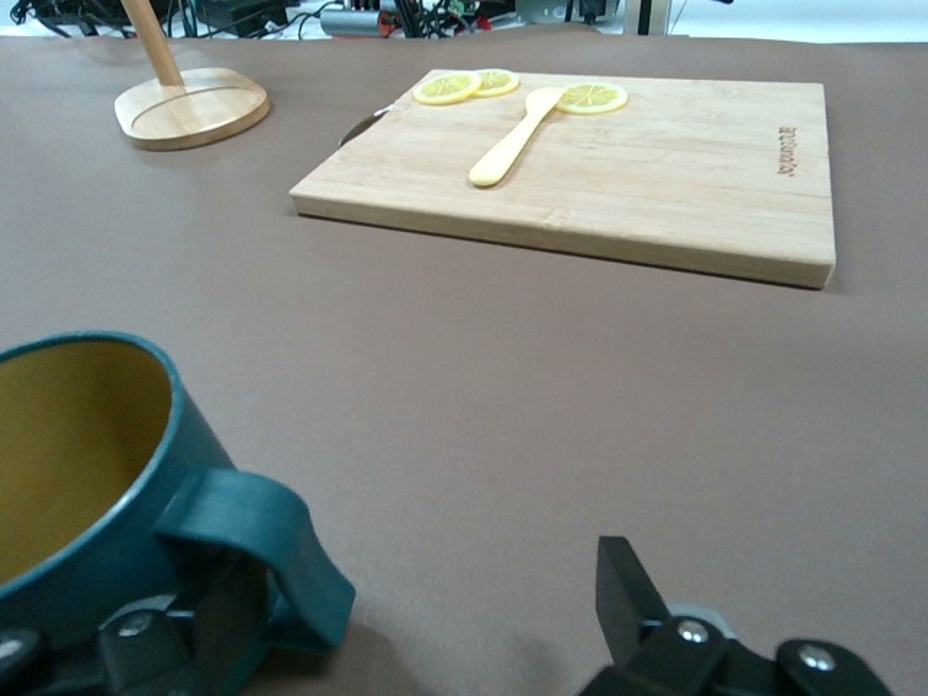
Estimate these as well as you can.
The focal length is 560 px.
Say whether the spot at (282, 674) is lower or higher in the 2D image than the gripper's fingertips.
lower
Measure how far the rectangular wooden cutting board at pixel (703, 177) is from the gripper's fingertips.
approx. 11.4 inches
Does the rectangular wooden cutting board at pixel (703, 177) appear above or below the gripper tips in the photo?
above
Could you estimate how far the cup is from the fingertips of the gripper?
approx. 3.3 inches
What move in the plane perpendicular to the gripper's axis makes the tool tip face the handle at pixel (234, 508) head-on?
left by 1.7 inches / up by 1.2 inches
